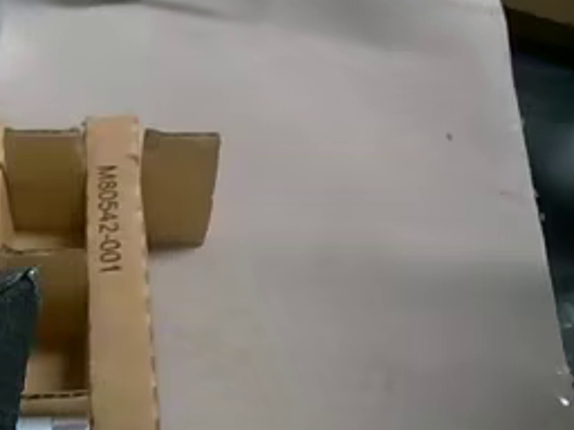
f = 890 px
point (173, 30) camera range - 38.6 centimetres
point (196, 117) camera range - 35.1 centimetres
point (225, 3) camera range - 40.6 centimetres
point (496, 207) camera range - 35.1 centimetres
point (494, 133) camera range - 38.2 centimetres
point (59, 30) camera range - 37.1 centimetres
